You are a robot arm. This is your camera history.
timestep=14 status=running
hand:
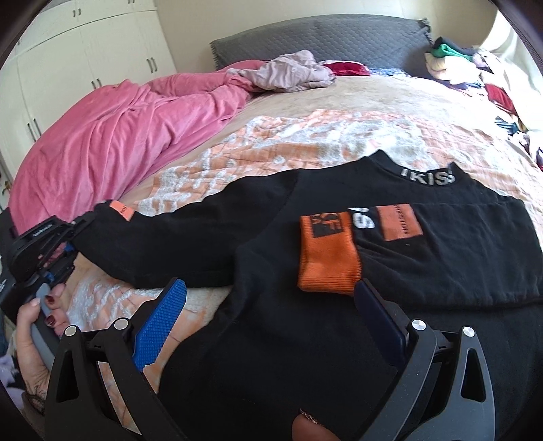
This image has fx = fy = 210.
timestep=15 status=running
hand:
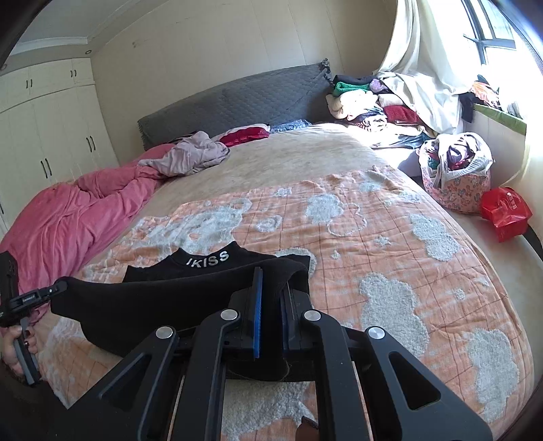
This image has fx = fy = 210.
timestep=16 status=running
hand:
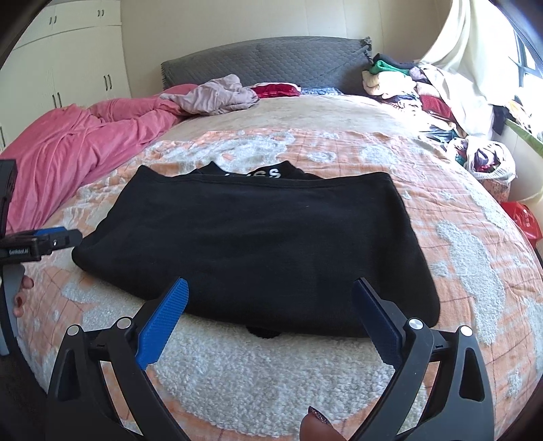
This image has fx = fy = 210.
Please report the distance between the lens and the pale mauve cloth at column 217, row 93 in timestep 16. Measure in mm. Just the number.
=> 961
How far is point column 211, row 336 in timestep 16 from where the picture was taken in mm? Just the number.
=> 142
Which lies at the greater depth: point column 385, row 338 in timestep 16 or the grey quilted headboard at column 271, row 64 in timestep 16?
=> grey quilted headboard at column 271, row 64 in timestep 16
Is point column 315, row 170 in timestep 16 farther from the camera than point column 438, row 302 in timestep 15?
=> Yep.
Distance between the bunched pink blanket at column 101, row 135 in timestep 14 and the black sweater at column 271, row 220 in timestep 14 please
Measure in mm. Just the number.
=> 469
